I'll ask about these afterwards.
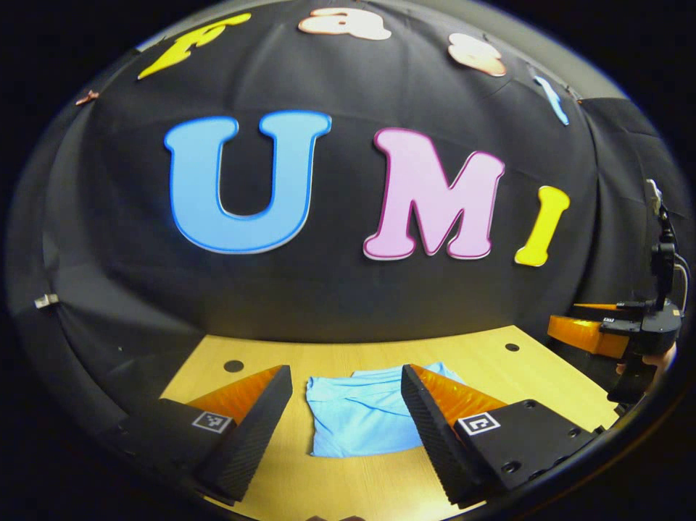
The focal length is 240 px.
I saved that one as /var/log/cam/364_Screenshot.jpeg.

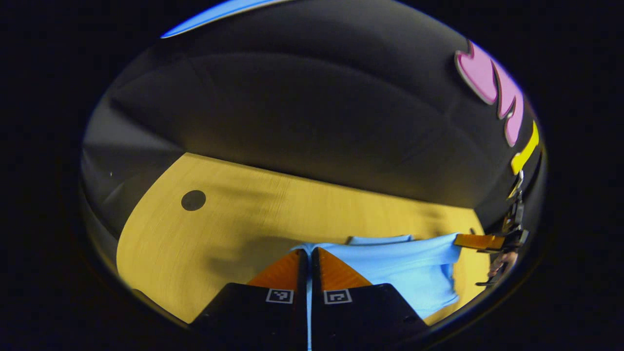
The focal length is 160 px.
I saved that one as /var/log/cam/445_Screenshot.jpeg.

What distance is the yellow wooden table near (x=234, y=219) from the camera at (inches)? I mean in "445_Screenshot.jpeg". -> Around 10.4 in.
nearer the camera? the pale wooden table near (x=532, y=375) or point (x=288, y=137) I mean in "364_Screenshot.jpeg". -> Point (x=288, y=137).
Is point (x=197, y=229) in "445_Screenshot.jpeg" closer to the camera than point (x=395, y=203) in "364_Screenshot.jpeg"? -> Yep.
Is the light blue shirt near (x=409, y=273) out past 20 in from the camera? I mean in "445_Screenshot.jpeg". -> Nope.
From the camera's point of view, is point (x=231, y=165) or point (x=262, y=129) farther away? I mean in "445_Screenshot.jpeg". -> Point (x=231, y=165).
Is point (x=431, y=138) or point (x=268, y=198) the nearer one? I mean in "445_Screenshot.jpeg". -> Point (x=431, y=138).
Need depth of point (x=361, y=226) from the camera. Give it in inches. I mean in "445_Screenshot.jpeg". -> Around 12.7 in.
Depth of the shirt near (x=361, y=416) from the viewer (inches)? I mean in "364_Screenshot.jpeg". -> Around 15.8 in.
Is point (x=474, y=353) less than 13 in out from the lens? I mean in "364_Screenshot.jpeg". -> Nope.
